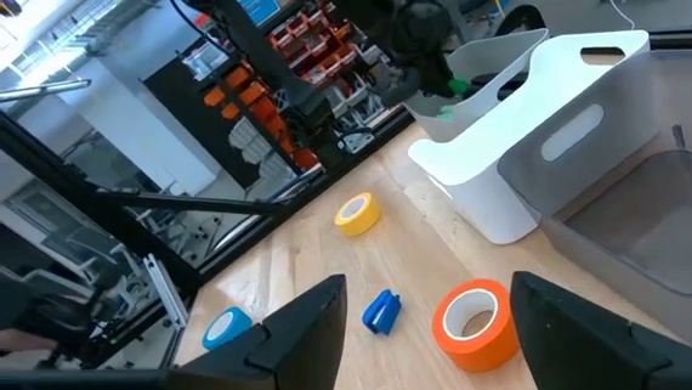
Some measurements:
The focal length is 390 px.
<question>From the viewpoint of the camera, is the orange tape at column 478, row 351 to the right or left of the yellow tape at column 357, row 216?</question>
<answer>right</answer>
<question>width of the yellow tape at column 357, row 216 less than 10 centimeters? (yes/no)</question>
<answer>yes</answer>
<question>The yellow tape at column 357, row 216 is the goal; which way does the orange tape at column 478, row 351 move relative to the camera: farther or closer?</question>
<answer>farther</answer>
